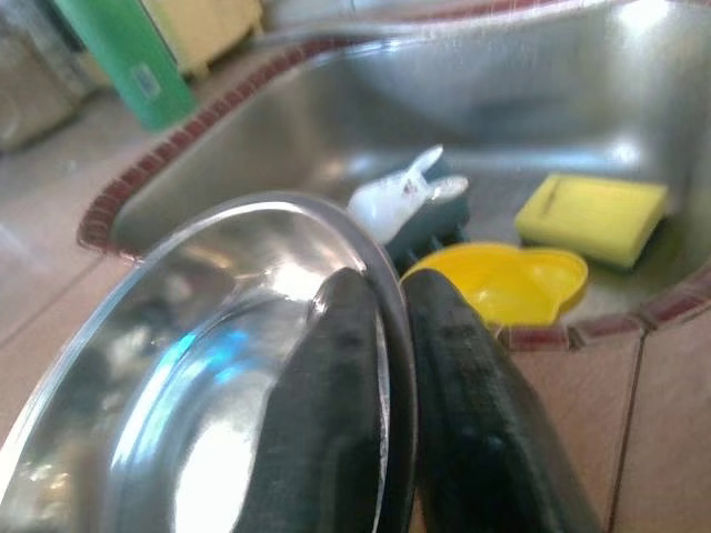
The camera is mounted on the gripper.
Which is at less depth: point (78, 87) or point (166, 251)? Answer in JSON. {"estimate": "point (166, 251)"}
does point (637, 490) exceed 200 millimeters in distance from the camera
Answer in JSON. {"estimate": false}
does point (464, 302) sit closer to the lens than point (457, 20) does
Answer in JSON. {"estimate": true}
